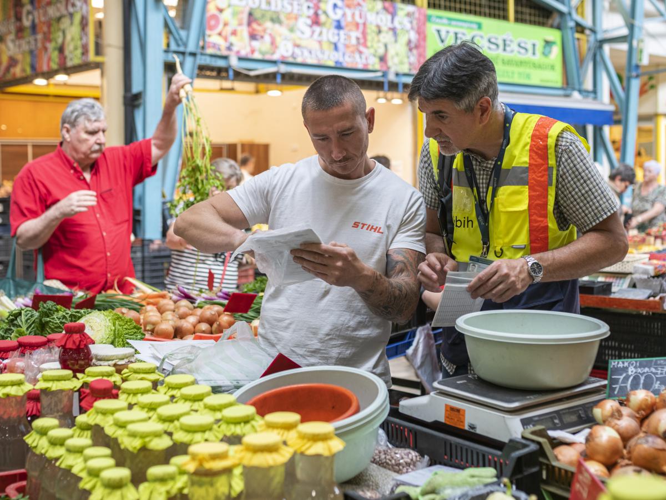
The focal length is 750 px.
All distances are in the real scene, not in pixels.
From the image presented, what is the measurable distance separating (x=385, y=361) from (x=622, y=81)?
1716 centimetres

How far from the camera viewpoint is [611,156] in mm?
12681

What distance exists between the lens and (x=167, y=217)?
26.3 feet

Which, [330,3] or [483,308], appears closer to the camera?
[483,308]

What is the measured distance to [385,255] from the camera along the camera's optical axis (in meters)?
2.50

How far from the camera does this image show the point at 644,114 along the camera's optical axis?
56.9 feet

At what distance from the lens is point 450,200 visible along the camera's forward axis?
8.96ft

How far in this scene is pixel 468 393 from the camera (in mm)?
1921

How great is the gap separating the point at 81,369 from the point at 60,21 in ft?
25.2

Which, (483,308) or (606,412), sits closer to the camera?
(606,412)

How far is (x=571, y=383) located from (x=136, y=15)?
7.29 meters

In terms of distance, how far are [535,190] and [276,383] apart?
1.12m

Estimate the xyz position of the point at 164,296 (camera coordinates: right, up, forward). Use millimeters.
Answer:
(-980, -273, 4419)

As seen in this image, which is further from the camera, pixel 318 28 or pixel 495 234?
pixel 318 28

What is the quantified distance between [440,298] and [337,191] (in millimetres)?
536

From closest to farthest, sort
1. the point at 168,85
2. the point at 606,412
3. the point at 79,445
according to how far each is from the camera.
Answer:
1. the point at 79,445
2. the point at 606,412
3. the point at 168,85

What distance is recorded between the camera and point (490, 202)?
8.39 feet

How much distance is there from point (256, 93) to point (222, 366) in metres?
13.0

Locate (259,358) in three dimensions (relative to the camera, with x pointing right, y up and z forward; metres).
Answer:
(-0.21, -0.31, 2.19)

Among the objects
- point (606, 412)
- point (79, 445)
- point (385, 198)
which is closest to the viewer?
point (79, 445)

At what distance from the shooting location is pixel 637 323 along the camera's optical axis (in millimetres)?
4540

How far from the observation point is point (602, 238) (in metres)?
2.42

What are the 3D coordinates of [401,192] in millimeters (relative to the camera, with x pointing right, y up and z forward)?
(231, 194, 2530)
